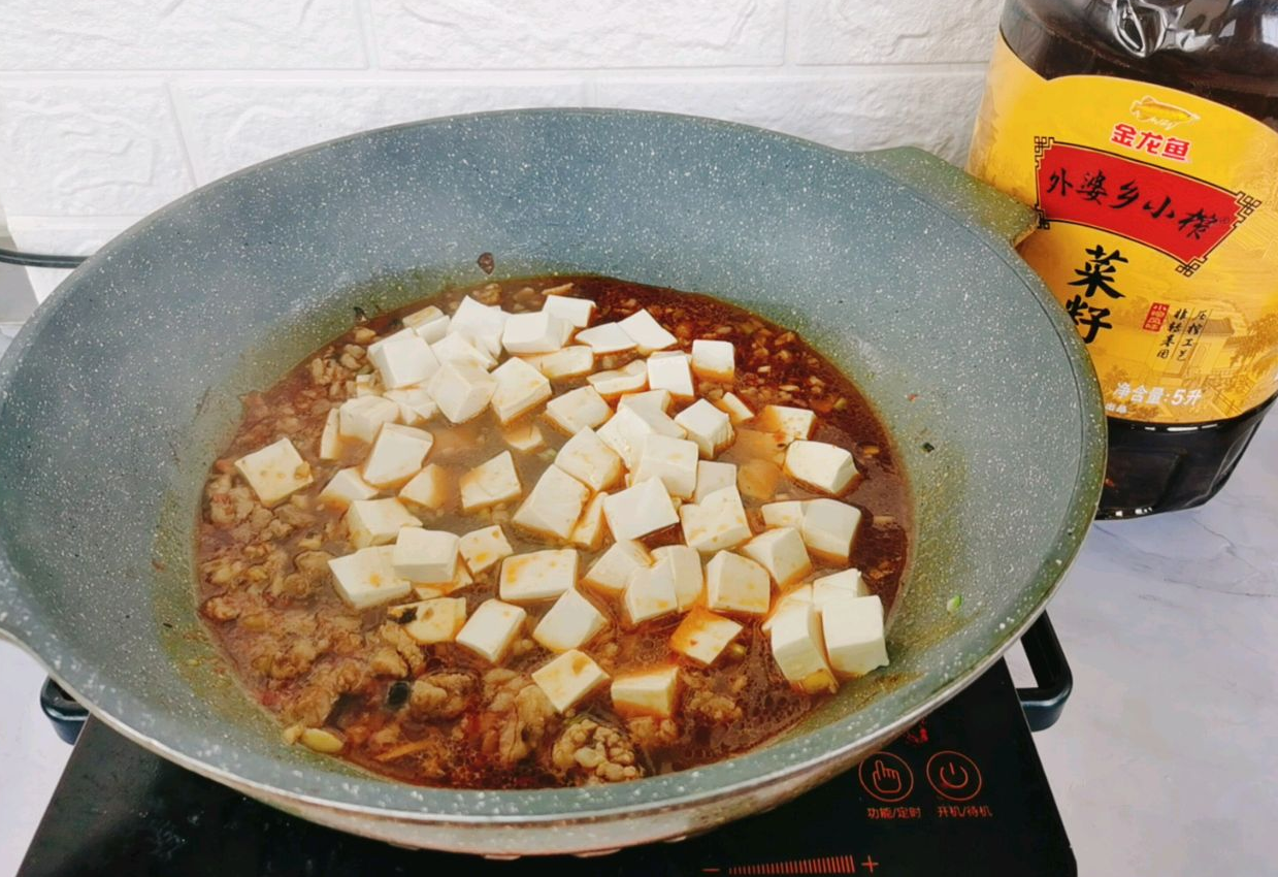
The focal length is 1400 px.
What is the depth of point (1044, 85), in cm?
46.1
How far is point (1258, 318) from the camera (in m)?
0.467
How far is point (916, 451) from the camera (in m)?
0.502
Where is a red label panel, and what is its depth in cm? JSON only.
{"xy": [1135, 199], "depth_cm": 45.8}
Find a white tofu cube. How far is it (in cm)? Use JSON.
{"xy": [801, 648], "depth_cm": 42.5}
